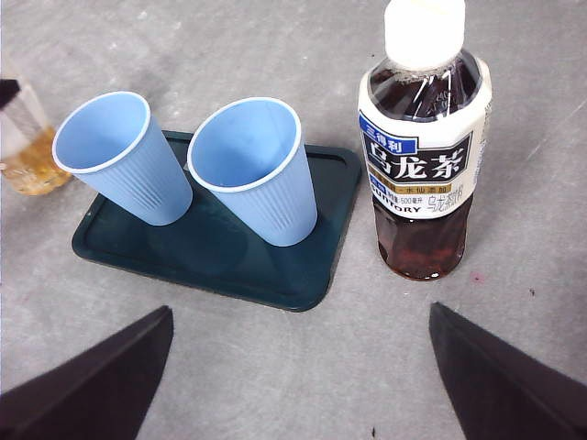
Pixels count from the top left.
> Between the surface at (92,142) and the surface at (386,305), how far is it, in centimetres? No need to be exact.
About 28 cm.
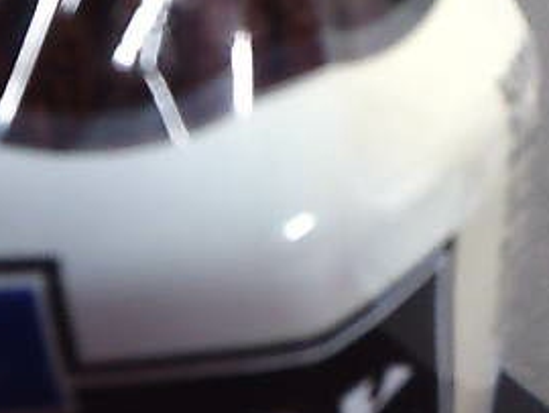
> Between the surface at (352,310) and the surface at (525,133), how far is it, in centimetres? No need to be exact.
About 52 cm.
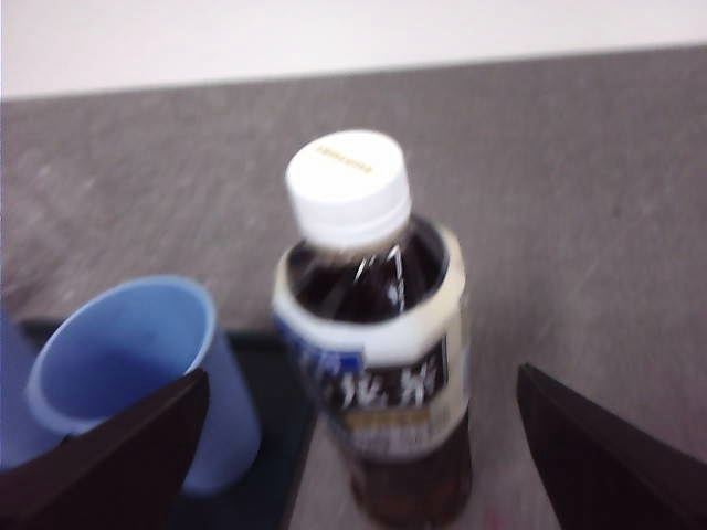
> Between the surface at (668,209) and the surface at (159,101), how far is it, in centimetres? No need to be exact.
About 58 cm.
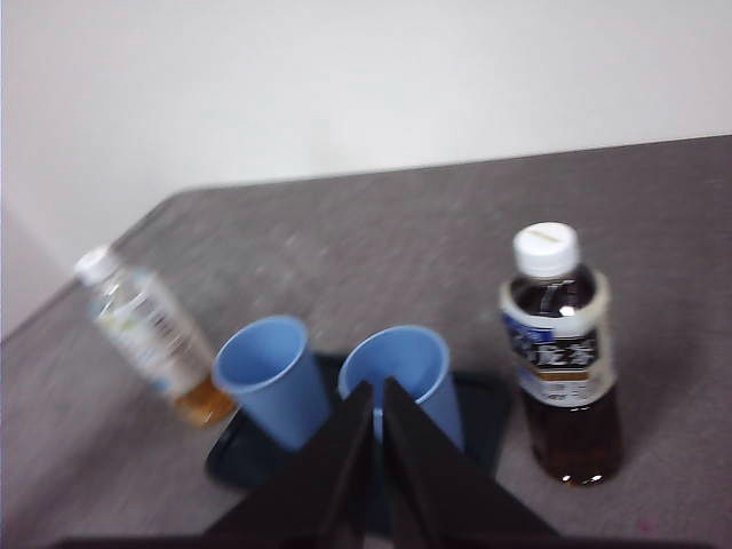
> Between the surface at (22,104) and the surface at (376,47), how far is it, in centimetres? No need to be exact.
About 78 cm.
